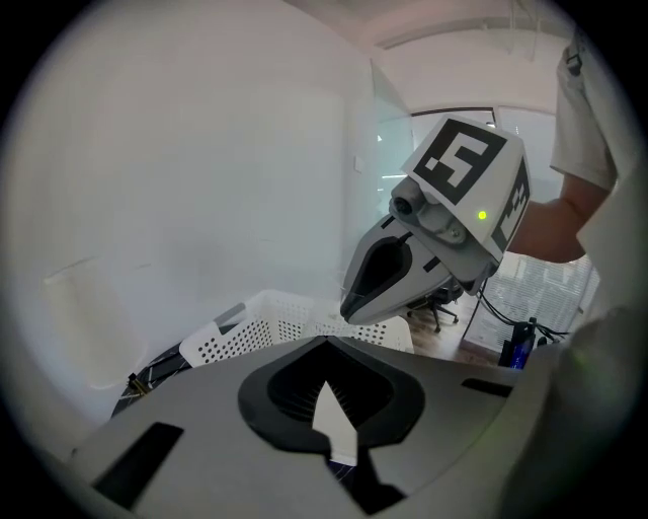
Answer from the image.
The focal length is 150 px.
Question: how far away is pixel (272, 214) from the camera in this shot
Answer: 0.588 meters

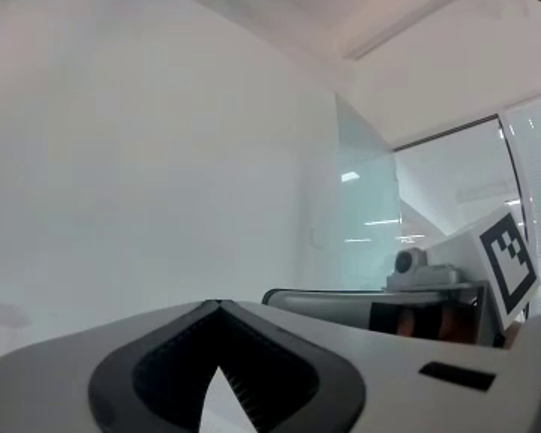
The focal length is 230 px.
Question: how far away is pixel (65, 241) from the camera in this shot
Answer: 0.492 meters

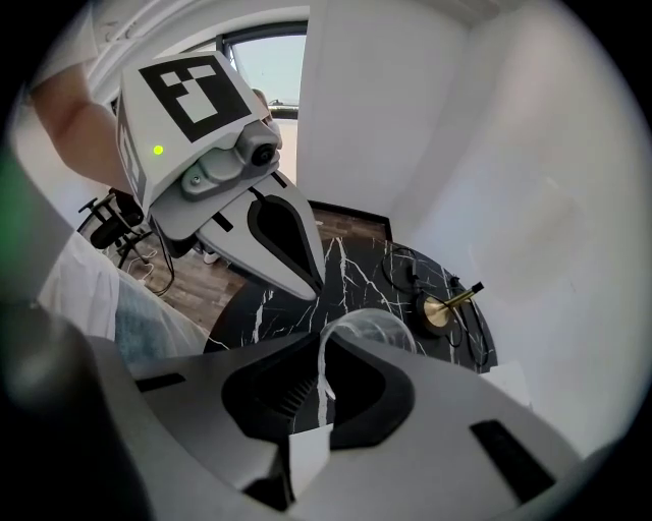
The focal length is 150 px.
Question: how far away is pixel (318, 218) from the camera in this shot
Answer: 1.645 meters

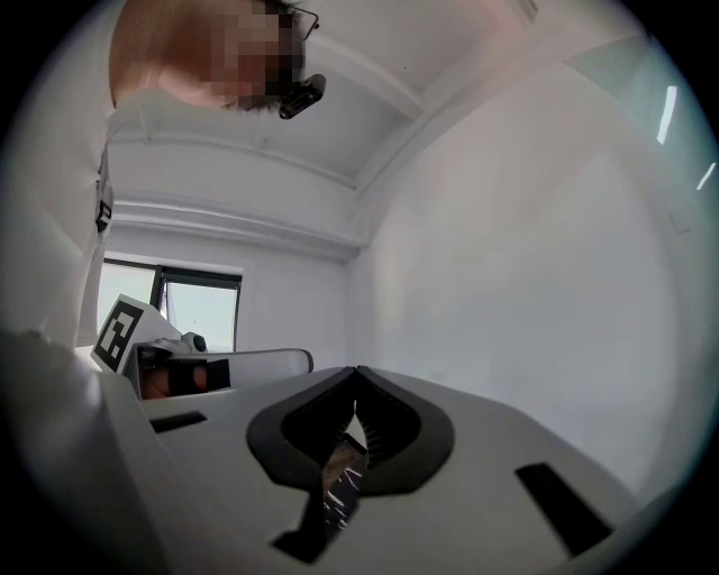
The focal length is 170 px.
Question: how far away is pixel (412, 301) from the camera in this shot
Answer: 1.094 meters

